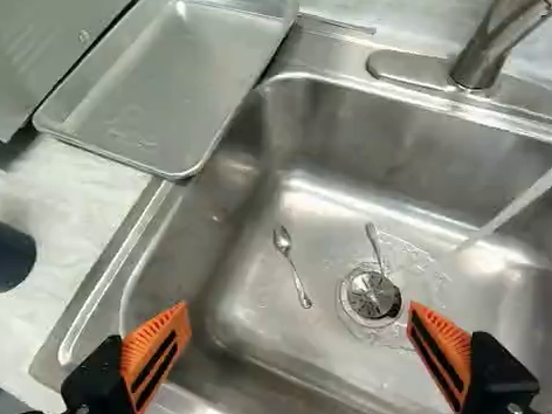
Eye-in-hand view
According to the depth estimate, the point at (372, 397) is 15 in from the camera.
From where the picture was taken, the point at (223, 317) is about 18 in away.
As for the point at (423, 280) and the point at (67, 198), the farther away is the point at (423, 280).
